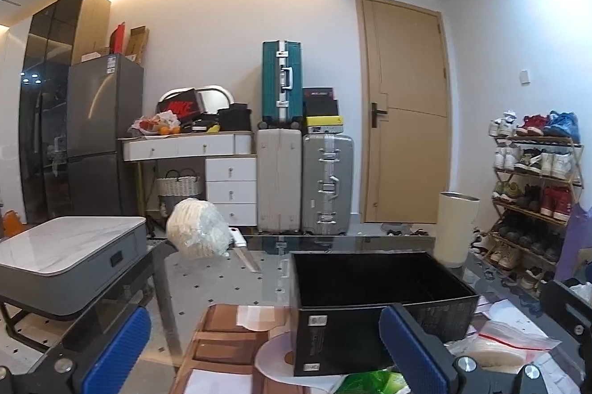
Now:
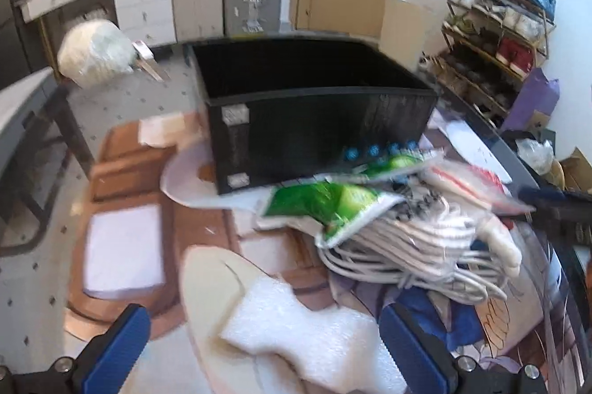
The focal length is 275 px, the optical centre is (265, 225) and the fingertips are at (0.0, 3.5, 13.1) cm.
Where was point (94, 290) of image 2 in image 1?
out of view
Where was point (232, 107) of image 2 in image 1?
[317, 313]
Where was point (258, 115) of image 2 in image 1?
[333, 320]
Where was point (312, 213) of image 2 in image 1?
[368, 393]
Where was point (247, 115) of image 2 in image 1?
[325, 320]
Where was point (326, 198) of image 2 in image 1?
[378, 381]
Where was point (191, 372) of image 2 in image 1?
out of view
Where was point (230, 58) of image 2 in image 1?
[319, 272]
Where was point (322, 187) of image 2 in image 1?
[377, 374]
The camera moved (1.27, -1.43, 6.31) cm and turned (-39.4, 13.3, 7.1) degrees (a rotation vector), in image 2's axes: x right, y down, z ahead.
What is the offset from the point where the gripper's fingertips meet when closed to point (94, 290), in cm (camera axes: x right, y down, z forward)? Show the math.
In image 1: out of view, so can't triangulate
Depth by eye ≈ 14.1 cm
Right of the camera ≈ -10.5 cm
Down from the camera ≈ 4.0 cm
From the fingertips = (right, down, depth) - fingertips = (-10.5, 4.0, 14.1) - (0.0, 3.5, 13.1) = (-10.5, 0.5, 1.0) cm
Between the fingers? no
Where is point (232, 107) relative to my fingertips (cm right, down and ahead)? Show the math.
In image 1: (317, 313)
Lens distortion: too large to triangulate
Depth by eye ≈ 13.2 cm
Right of the camera ≈ -1.7 cm
Down from the camera ≈ -6.2 cm
From the fingertips = (right, down, depth) - fingertips = (-1.7, -6.2, 13.2) - (0.0, 3.5, 13.1) = (-1.7, -9.7, 0.1) cm
Between the fingers? no
